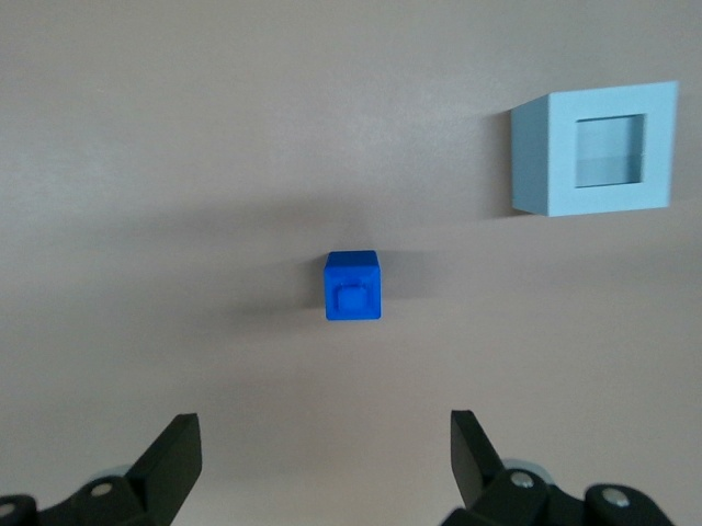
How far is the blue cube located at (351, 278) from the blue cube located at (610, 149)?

Approximately 22 cm.

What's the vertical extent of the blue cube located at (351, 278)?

It stands 8 cm high.

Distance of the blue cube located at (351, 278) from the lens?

About 33 cm.

